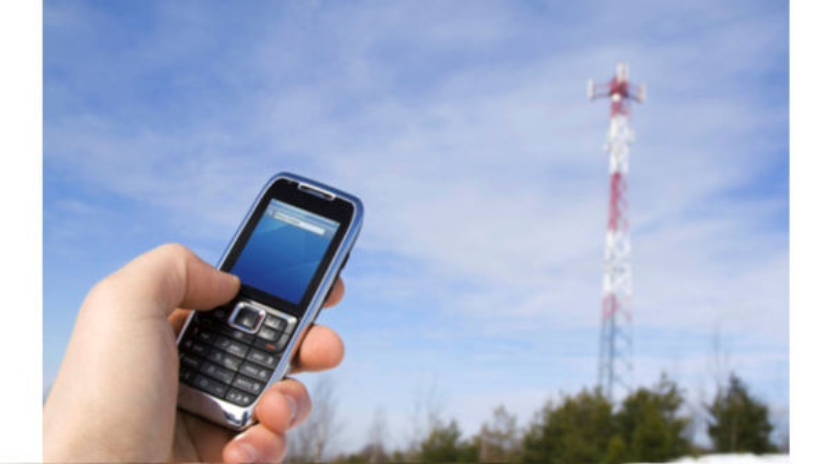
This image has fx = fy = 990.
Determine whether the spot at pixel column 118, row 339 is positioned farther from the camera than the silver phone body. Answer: No.
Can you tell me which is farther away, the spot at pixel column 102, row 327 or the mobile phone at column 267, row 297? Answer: The mobile phone at column 267, row 297.
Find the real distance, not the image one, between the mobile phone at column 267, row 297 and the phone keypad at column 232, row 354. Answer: 29 mm.
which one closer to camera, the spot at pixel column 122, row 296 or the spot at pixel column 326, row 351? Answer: The spot at pixel column 122, row 296.
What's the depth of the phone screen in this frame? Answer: 440 mm.
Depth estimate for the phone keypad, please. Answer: 415 mm.
